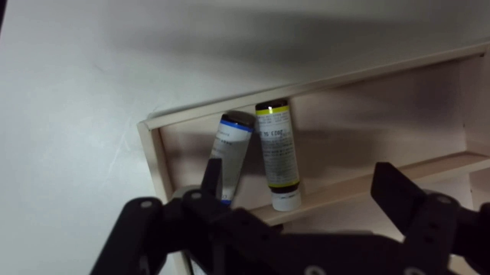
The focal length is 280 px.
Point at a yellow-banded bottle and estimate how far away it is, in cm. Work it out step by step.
Location: (278, 148)
Opposite edges: (271, 101), (287, 211)
Apparent size = sqrt((287 - 271)^2 + (211 - 101)^2) = 111 px
Real size: about 8.0 cm
Depth = focal length * real size / apparent size = 280 * 8.0 / 111 = 20.2 cm
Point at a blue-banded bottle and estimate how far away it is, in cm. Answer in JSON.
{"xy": [234, 148], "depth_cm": 18.8}
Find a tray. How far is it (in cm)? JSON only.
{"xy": [214, 108], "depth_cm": 19.3}
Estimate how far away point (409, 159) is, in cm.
23.0
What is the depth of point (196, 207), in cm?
10.7
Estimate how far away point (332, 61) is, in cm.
21.3
